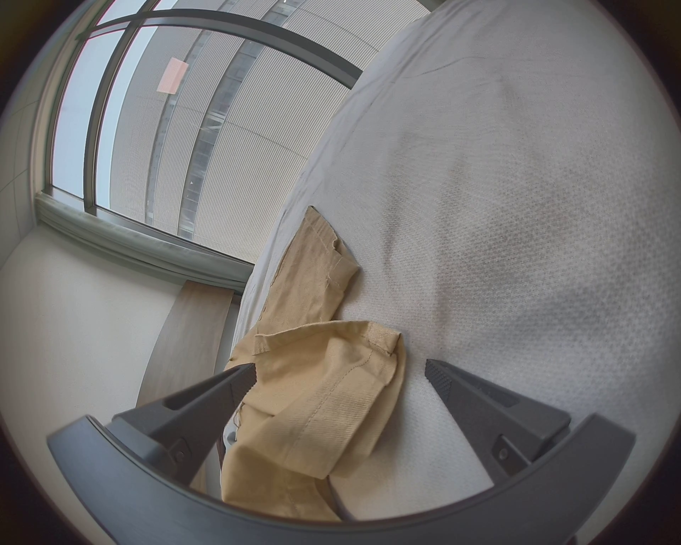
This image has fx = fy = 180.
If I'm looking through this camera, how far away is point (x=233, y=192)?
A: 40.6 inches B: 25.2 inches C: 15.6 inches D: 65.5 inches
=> A: 40.6 inches
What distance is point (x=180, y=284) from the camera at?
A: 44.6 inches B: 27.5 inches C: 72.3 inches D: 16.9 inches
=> A: 44.6 inches
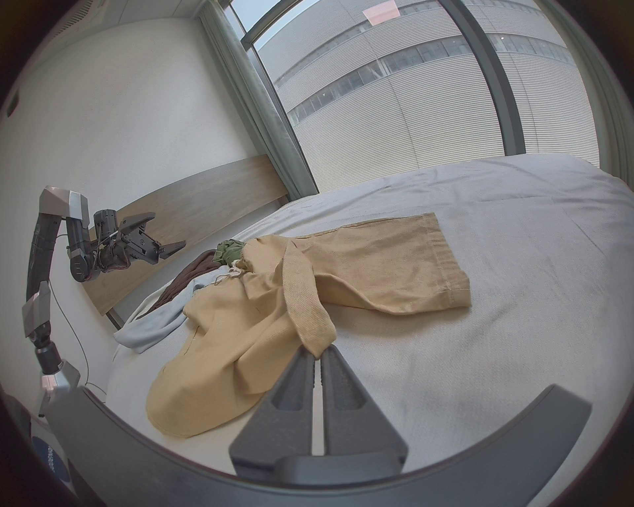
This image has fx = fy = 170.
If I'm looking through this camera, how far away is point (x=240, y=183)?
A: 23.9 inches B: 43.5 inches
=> B: 43.5 inches
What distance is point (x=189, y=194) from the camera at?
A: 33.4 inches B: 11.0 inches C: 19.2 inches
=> A: 33.4 inches
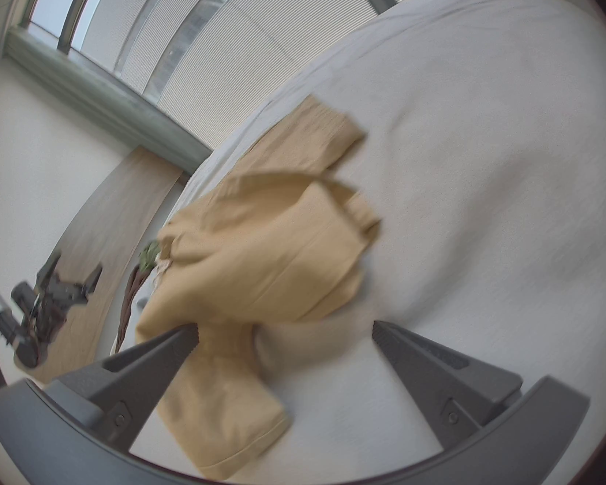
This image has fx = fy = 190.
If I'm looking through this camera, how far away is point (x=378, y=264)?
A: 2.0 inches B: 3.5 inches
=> B: 3.5 inches
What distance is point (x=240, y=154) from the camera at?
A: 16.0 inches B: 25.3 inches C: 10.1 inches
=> A: 16.0 inches
